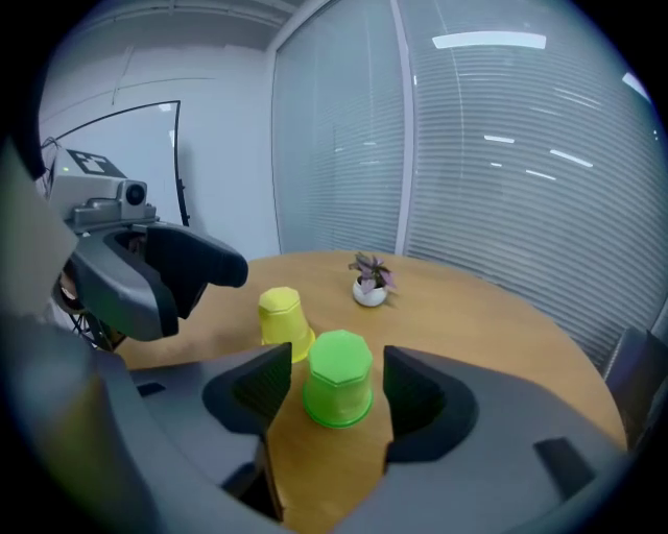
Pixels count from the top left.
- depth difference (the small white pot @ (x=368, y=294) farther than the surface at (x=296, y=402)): 0.127 metres
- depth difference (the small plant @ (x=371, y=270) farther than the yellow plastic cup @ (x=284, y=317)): 0.098 metres
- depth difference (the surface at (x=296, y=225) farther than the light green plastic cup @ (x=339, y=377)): 0.974 metres
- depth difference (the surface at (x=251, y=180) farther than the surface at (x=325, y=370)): 0.977 metres
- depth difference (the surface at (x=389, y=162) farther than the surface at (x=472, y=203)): 0.138 metres
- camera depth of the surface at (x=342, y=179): 0.681 metres
